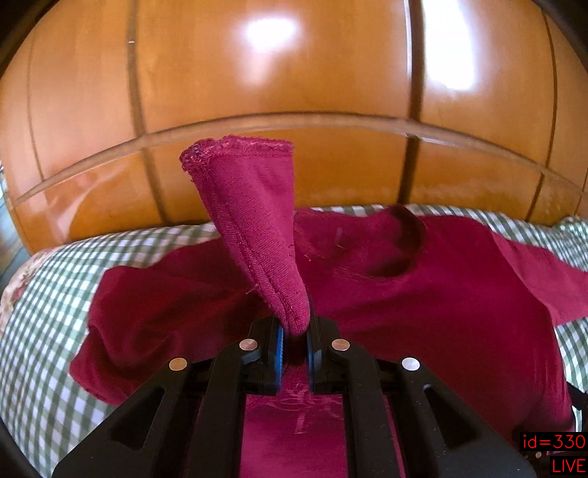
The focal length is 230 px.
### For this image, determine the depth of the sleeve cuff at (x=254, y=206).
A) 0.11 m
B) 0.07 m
B)

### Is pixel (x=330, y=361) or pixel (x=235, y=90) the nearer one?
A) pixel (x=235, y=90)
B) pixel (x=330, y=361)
B)

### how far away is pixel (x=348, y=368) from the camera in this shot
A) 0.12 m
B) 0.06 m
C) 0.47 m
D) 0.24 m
B)

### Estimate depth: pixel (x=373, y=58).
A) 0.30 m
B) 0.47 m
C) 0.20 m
C)

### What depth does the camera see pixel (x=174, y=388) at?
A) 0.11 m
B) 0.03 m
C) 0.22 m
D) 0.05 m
D)

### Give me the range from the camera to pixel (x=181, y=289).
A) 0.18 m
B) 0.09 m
A)

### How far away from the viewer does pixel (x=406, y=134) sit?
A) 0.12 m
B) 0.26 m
B)

